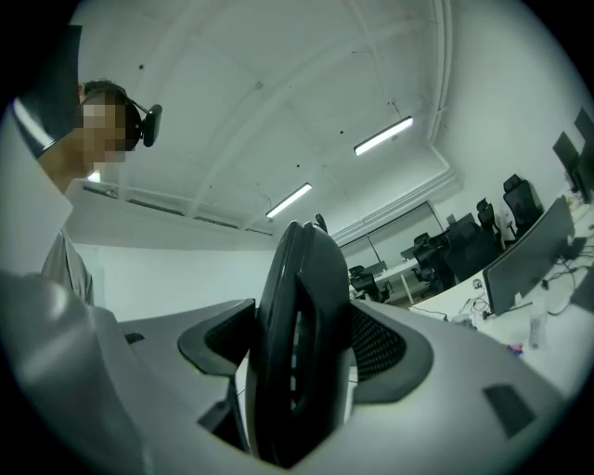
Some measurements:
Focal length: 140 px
Which one is farther, camera-wise: the point at column 239, row 224 or the point at column 405, row 213?
The point at column 239, row 224.

Which one is farther, camera-wise: the point at column 364, row 114 or the point at column 340, row 191?
The point at column 340, row 191.

Which one is farther, camera-wise: the point at column 422, row 301 or the point at column 376, row 273?
The point at column 376, row 273.

Distance of the point at column 290, row 202 from the lens? Use metres.
2.88 metres.

